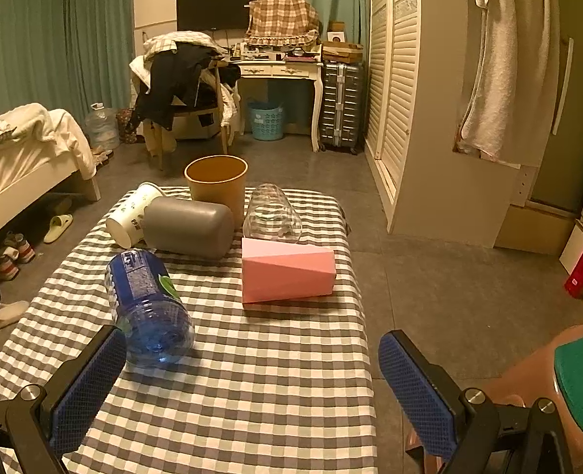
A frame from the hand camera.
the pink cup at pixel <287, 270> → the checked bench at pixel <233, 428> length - 15.9 centimetres
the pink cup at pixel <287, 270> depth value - 30.0 centimetres
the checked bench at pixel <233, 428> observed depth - 20.5 centimetres
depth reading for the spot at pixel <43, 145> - 104.3 centimetres
